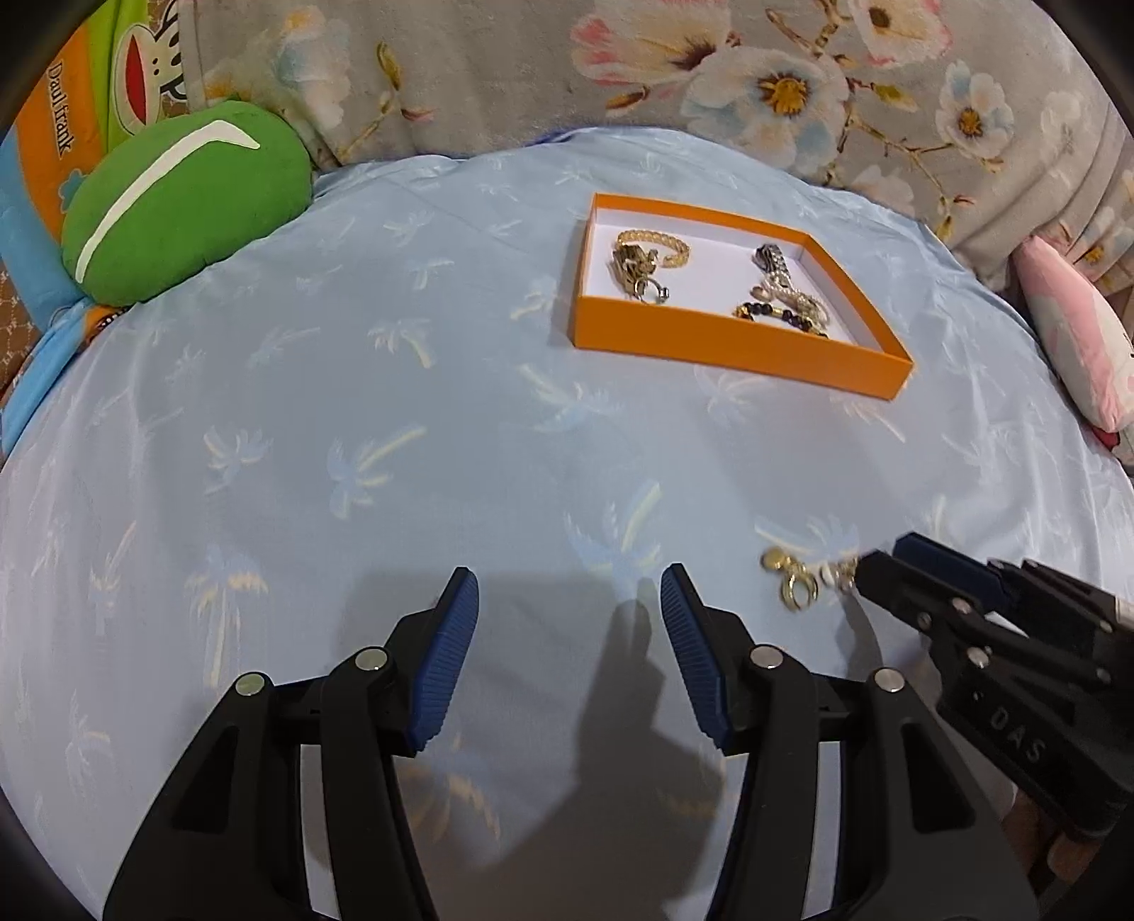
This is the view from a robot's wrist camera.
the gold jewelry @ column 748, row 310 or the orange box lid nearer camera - The orange box lid.
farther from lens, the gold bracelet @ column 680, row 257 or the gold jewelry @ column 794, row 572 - The gold bracelet.
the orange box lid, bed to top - 2.8cm.
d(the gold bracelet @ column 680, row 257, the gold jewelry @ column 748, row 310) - 7.5cm.
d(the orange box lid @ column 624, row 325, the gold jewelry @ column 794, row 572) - 14.0cm.
